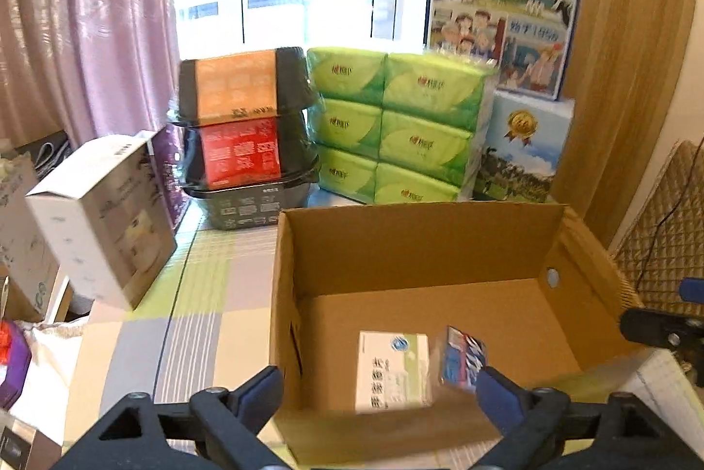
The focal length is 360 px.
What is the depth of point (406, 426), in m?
0.237
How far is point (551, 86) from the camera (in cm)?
46.1
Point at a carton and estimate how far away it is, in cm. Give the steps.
Pixel: (393, 371)
Edge pixels: (357, 371), (430, 371)
Size in pixels = 430 − 357 = 73 px
True size ≈ 7.3 cm
Distance from the camera = focal length × true size / size in pixels = 360 × 7.3 / 73 = 36.0 cm
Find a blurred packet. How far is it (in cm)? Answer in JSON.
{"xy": [461, 359], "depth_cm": 35.4}
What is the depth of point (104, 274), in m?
0.348
